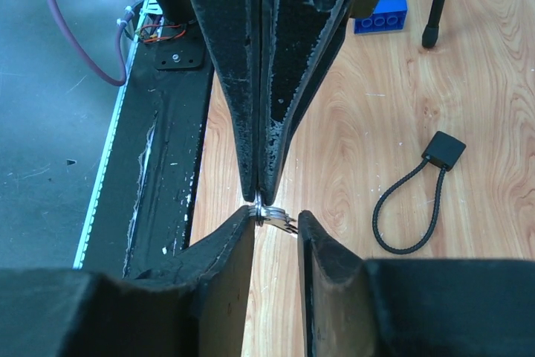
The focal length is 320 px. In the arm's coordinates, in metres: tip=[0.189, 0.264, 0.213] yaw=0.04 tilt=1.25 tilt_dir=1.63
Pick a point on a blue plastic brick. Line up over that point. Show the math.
Blue plastic brick: pixel (381, 14)
Spot straight below the gripper: (275, 215)
Gap right in the image ~ 0.110 m
Gap up in the image ~ 0.297 m
Image right, in the arm's axes = (cos(yaw), sin(yaw)) = (cos(0.04), sin(0.04)) = (0.999, 0.040)
Image up, in the arm's axes = (-sin(yaw), cos(yaw)) = (-0.040, 0.999)
Move = gap right * image right + gap up * image up = 0.110 * (0.999, 0.040) + 0.297 * (-0.040, 0.999) = (0.098, 0.301) m
Target = tip + move = (0.189, 0.264) + (0.098, 0.301) = (0.287, 0.565) m
Length of the move = sqrt(0.098**2 + 0.301**2) = 0.317 m
Lined up before moving (within 0.02 m)? 0.317 >= 0.02, so no
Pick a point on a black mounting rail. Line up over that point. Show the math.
Black mounting rail: pixel (162, 148)
Spot straight below the gripper: (275, 215)
Gap right in the image ~ -0.171 m
Gap up in the image ~ 0.142 m
Image right, in the arm's axes = (cos(yaw), sin(yaw)) = (cos(0.04), sin(0.04)) = (0.999, 0.040)
Image up, in the arm's axes = (-sin(yaw), cos(yaw)) = (-0.040, 0.999)
Move = gap right * image right + gap up * image up = -0.171 * (0.999, 0.040) + 0.142 * (-0.040, 0.999) = (-0.177, 0.135) m
Target = tip + move = (0.189, 0.264) + (-0.177, 0.135) = (0.012, 0.399) m
Length of the move = sqrt((-0.177)**2 + 0.135**2) = 0.223 m
Lined up before moving (within 0.02 m)? 0.223 >= 0.02, so no
